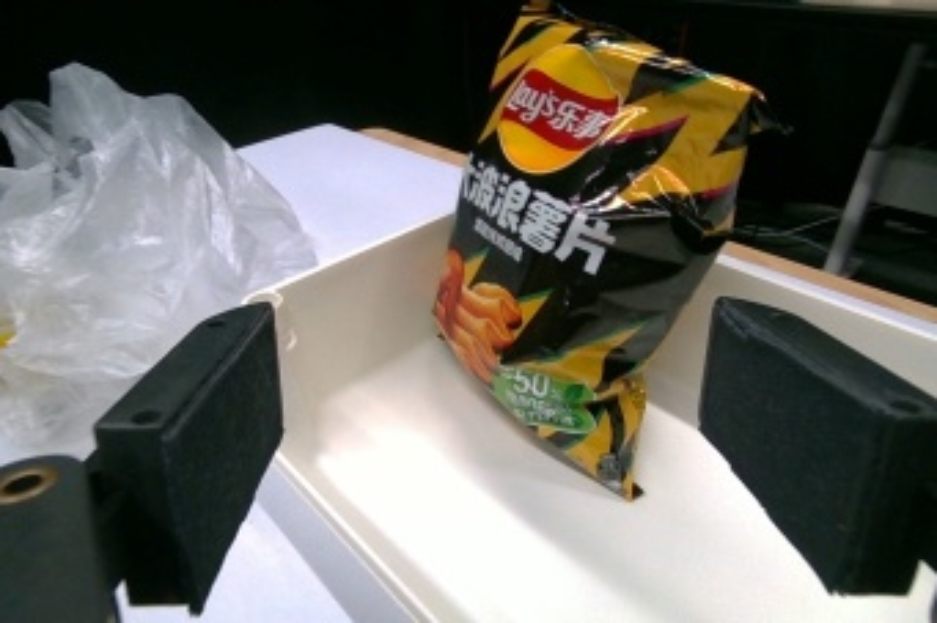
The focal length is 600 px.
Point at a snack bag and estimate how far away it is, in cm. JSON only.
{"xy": [594, 218], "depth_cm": 24.0}
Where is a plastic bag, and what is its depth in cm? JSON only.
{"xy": [133, 229], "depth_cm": 31.8}
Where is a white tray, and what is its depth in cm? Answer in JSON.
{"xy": [476, 533], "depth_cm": 26.5}
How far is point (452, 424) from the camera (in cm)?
32.1
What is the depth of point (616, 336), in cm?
25.9
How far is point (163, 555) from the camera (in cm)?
6.6
